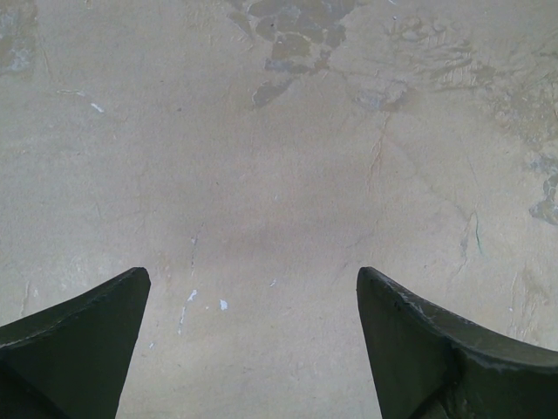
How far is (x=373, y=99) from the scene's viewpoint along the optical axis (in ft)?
0.939

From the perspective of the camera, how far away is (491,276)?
0.965 feet

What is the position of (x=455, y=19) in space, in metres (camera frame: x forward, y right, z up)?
(0.305, 0.143, 0.153)

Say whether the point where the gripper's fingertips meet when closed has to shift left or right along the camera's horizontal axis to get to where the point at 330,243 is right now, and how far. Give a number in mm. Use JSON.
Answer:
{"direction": "right", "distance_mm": 46}

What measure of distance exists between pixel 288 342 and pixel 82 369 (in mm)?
185

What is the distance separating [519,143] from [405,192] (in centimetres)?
11.0

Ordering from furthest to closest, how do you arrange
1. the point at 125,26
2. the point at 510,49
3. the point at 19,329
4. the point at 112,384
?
1. the point at 510,49
2. the point at 125,26
3. the point at 112,384
4. the point at 19,329

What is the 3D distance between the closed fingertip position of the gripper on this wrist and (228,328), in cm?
12.3

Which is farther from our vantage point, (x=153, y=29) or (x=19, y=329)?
(x=153, y=29)

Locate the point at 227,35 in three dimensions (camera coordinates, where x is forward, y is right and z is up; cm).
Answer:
(26.9, -3.7, 12.5)

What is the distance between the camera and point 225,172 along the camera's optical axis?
26.2cm

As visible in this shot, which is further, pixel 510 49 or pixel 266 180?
pixel 510 49

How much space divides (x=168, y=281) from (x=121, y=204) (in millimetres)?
60

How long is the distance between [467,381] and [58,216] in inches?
9.77

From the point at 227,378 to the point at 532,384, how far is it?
23.1 cm

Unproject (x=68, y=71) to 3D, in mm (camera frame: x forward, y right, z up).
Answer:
(247, -141, 92)

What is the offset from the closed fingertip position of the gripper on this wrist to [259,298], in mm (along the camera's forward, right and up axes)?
(112, -4, -36)

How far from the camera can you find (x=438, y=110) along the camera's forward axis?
296 millimetres

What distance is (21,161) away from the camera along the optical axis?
237 millimetres

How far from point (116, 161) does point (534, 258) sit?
32.7 centimetres

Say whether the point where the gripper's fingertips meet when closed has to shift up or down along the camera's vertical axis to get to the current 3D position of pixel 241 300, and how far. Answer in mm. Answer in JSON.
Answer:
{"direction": "down", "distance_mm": 37}

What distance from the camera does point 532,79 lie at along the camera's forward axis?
1.031ft

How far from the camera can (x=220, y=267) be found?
0.257 metres

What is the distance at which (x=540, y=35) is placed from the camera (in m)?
0.319

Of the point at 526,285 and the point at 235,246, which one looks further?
the point at 526,285

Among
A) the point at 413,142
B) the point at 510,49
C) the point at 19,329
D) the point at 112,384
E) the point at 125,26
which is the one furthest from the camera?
the point at 510,49

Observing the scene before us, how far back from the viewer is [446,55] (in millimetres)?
301
